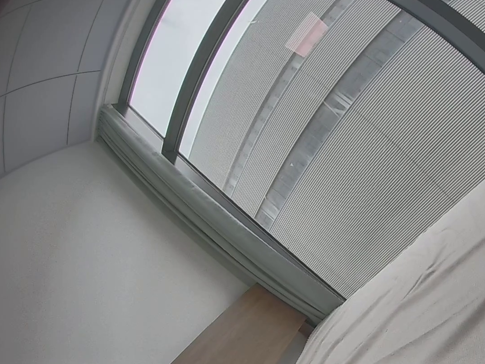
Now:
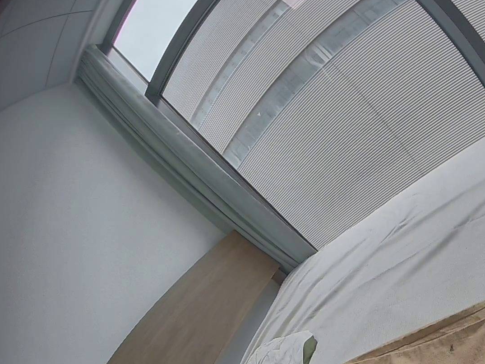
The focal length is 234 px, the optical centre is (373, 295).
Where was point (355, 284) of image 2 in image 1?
[372, 357]
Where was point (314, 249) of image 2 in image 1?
[341, 299]
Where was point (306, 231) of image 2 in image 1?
[333, 279]
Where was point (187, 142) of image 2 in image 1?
[203, 196]
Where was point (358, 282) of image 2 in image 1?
[375, 356]
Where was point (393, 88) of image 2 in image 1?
[405, 113]
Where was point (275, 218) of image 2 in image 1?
[297, 269]
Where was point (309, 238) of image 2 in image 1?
[336, 287]
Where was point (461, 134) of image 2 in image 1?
out of view
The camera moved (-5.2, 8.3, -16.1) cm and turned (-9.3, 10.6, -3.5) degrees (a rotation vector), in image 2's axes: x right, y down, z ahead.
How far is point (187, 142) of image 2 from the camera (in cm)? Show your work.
Same point in image 1: (203, 196)
Lens distortion: too large to triangulate
Depth by eye ≈ 95.8 cm
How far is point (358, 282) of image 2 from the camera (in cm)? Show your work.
Same point in image 1: (375, 356)
Lens distortion: small
Without the rotation = (375, 356) rotated by (9.3, -10.6, 3.5) degrees = (329, 316)
Parallax in y = 316 - 282 = 34 px
Pixels from centre = 316 - 295 = 21 px
Depth = (focal length · move down - pixels from centre · move ahead) / parallax = (234 · 8.3 - 21 · (-16.1)) / 34 = (1942.2 - (-338.1)) / 34 = 2280.3 / 34 = 67.1 cm
